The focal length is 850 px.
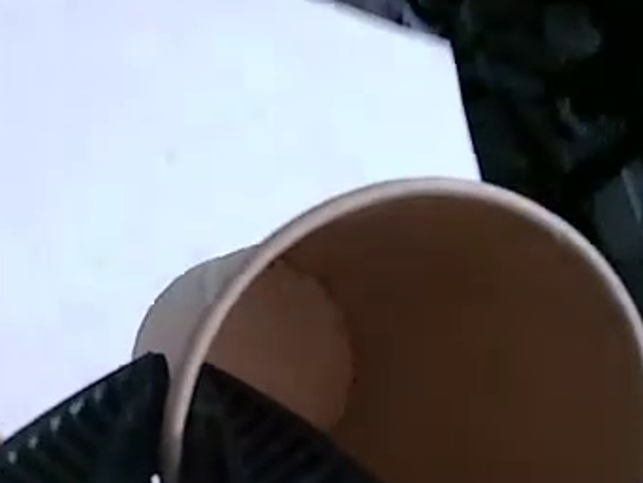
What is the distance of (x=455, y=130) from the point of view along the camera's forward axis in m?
0.59

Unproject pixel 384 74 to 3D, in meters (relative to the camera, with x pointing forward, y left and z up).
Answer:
(0.576, -0.041, 0.111)

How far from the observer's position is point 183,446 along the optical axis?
0.12m

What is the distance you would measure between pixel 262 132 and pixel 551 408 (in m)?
0.34

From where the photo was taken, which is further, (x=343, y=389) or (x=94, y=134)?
(x=94, y=134)

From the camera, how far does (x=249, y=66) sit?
500mm

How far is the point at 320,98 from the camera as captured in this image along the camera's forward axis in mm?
525

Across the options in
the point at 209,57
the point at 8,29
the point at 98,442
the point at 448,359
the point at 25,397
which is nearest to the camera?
the point at 98,442

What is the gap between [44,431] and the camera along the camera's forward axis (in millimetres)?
111

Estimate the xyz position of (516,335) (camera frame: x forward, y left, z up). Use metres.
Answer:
(0.171, -0.038, -0.019)

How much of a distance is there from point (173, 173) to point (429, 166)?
0.631ft

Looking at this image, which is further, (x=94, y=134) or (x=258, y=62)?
(x=258, y=62)

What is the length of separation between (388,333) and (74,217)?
0.23 metres

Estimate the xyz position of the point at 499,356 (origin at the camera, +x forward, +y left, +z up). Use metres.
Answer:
(0.175, -0.036, -0.023)

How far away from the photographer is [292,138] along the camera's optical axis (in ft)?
1.62

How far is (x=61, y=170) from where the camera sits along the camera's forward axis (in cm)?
39.1

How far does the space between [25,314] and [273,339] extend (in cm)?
18.9

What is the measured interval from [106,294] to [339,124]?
20.6 cm

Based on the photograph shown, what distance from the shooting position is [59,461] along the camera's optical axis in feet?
0.35

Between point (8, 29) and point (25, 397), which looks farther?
point (8, 29)

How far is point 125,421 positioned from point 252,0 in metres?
0.45

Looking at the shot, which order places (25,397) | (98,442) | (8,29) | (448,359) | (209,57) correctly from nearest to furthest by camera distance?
(98,442), (448,359), (25,397), (8,29), (209,57)

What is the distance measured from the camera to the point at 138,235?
39.9cm
